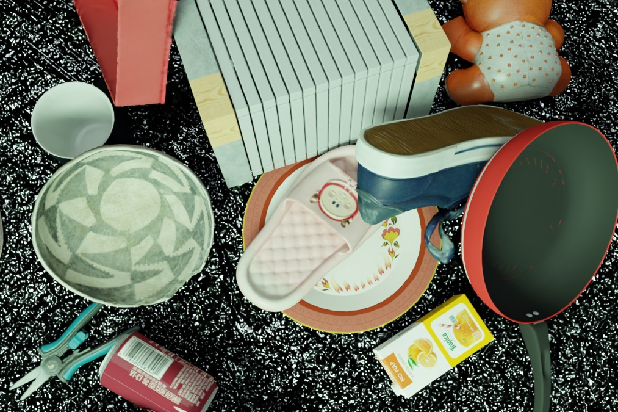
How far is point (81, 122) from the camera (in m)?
0.580
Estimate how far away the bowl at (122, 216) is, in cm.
59.9
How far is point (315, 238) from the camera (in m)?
0.583
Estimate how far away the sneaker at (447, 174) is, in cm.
62.3
